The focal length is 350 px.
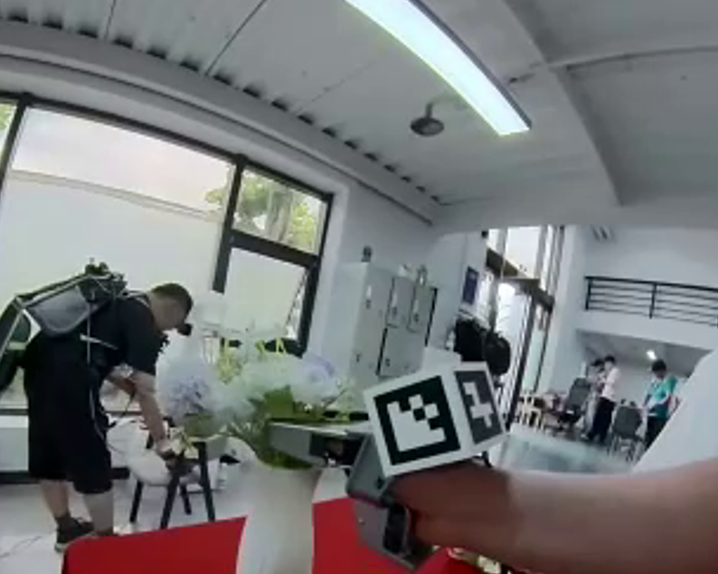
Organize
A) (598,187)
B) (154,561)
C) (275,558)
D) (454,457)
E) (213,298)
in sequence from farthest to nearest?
1. (598,187)
2. (213,298)
3. (154,561)
4. (275,558)
5. (454,457)

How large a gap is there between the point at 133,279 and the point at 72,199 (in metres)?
0.748

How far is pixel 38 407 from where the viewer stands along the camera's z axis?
46.25 inches

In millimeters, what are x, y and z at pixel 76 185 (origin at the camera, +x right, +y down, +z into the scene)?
(-1993, -864, 2303)

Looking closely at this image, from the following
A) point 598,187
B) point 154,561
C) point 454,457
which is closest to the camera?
point 454,457

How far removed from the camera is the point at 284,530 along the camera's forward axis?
0.992 ft

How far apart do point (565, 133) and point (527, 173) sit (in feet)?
2.237

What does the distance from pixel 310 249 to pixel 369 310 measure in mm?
978

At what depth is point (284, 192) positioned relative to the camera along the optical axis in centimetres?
338.4

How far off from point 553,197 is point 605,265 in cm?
239.7

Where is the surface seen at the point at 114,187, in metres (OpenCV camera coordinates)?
(-1.785, -0.840, 2.484)

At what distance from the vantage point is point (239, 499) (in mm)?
1996

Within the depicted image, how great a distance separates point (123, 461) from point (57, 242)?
5.378ft

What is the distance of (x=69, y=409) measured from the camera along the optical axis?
118.4 cm

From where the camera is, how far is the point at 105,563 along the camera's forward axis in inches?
13.76

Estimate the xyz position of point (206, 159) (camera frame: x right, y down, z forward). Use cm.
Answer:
(-122.8, -110.0, 294.4)

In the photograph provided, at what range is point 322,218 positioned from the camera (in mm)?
3577

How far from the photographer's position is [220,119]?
2.684 meters

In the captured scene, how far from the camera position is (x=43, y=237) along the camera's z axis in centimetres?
214.2

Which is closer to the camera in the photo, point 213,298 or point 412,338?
point 213,298

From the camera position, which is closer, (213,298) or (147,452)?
(147,452)

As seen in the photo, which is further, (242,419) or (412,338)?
(412,338)

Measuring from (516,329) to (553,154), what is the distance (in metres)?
2.306
